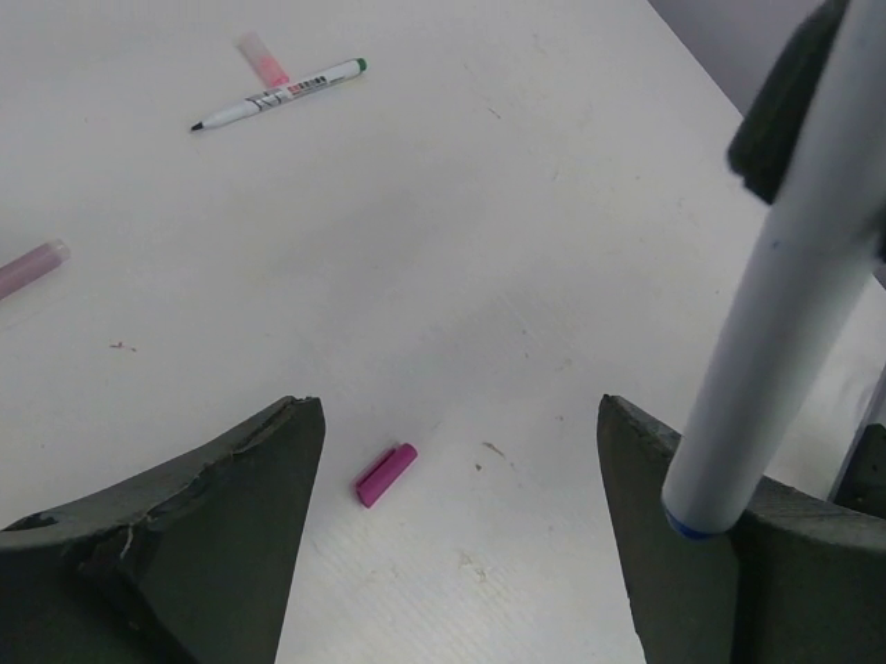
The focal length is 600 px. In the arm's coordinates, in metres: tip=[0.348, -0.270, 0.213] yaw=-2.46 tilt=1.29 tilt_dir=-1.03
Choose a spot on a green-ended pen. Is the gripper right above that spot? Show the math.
Green-ended pen: at (280, 94)
Spot straight below the gripper: (305, 497)
Offset right in the image ≈ -0.042 m
Offset up in the image ≈ 0.248 m
Image right, in the arm's axes = (cos(yaw), sin(yaw)) = (cos(-2.46), sin(-2.46)) = (-0.777, -0.630)
Image up, in the arm's axes = (-sin(yaw), cos(yaw)) = (0.630, -0.777)
Move = offset right · image right + offset up · image up = -0.042 · (-0.777, -0.630) + 0.248 · (0.630, -0.777) = (0.189, -0.166) m
New position = tip + move = (0.348, -0.270) + (0.189, -0.166) = (0.537, -0.436) m
Length of the move = √(0.189² + (-0.166)²) = 0.252 m
Lined up (within 0.02 m)? 0.252 ≥ 0.02, so no
